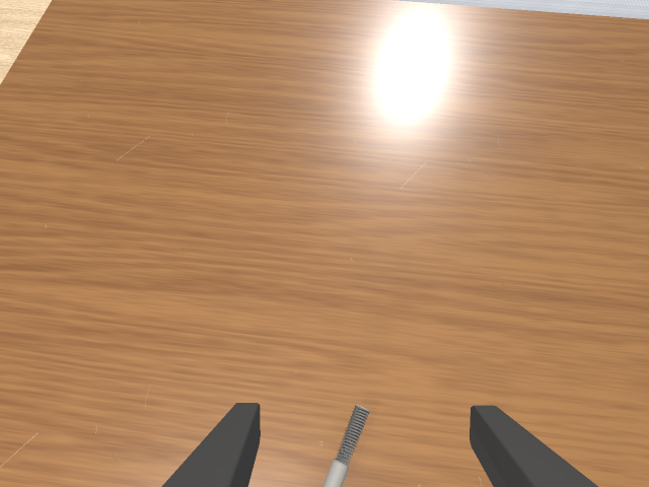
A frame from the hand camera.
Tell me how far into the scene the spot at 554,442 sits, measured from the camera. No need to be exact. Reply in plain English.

The depth at the spot at 554,442 is 31 cm.

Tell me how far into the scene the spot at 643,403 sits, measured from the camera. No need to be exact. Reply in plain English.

The spot at 643,403 is at a depth of 32 cm.

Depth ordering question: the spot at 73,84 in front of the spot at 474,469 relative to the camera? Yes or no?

no

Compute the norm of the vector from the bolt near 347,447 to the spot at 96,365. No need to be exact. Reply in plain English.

The distance from the bolt near 347,447 to the spot at 96,365 is 20 cm.

